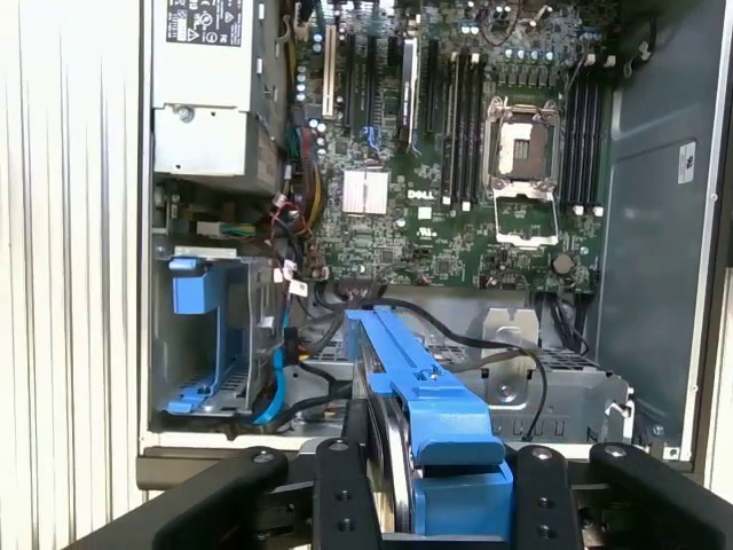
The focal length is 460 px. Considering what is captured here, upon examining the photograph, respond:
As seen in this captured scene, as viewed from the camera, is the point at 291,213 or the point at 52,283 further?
the point at 52,283

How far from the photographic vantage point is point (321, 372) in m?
0.385

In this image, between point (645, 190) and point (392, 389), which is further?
point (645, 190)

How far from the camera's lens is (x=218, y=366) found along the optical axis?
1.235ft

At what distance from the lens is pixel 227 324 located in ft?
1.279

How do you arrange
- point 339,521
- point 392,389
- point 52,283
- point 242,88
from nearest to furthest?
point 339,521, point 392,389, point 242,88, point 52,283

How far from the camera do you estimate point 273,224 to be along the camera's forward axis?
1.197ft

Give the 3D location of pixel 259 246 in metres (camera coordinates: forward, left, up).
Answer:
(0.417, 0.098, 0.032)

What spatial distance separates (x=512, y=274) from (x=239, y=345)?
286mm

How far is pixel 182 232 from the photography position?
34.3cm

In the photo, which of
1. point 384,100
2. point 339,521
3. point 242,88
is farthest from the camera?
point 384,100

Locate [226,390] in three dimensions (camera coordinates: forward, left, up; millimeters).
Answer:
(381, 118, -92)

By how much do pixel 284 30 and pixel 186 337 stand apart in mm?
290

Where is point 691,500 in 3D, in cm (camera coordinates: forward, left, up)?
(9.0, -6.5, -4.4)

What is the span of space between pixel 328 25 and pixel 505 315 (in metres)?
0.325

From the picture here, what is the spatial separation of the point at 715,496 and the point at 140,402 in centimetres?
32.9

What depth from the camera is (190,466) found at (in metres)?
0.318

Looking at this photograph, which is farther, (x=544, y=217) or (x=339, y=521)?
(x=544, y=217)

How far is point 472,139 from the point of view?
1.515ft

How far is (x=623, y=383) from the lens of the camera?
344mm

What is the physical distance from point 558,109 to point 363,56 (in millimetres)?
207

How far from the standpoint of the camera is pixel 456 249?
474 mm

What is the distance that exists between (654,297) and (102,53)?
1.946 ft
